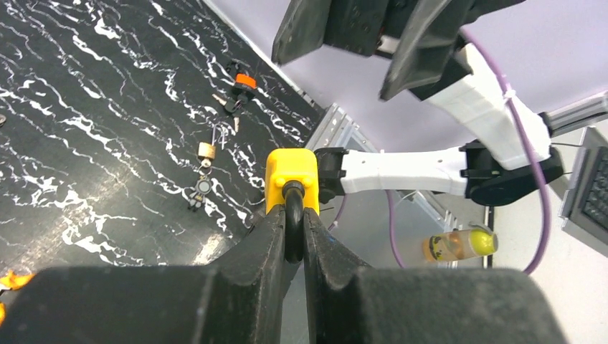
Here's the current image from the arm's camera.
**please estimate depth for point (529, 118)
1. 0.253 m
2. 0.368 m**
2.

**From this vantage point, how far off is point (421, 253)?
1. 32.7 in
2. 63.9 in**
1.

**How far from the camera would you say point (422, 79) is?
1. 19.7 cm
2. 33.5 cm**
1.

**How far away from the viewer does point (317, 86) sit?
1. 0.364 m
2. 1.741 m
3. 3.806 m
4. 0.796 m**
4.

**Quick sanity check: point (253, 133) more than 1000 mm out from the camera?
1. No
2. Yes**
1.

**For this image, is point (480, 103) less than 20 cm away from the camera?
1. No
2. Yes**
1.

